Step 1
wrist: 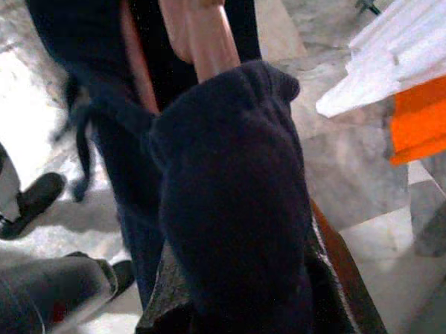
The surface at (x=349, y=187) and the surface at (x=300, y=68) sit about 431mm from each other.
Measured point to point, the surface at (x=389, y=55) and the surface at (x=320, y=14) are 498mm apart.
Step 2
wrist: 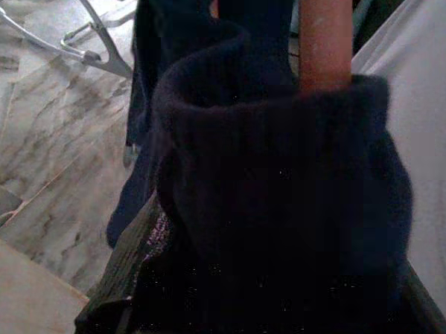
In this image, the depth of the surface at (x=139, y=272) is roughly 56mm.
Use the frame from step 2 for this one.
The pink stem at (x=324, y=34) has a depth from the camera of 60mm.
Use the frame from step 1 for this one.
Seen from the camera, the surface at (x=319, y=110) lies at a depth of 982mm.
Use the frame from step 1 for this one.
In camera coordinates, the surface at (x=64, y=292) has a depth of 312mm.
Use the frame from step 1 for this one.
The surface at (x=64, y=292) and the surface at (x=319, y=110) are 882mm apart.
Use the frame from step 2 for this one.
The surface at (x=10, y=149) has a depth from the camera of 773mm.
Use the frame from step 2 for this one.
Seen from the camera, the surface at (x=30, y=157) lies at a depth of 774mm.
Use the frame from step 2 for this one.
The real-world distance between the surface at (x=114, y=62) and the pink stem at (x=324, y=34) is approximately 928mm.
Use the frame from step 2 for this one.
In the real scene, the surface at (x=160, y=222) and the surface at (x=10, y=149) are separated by 891mm, point to point.
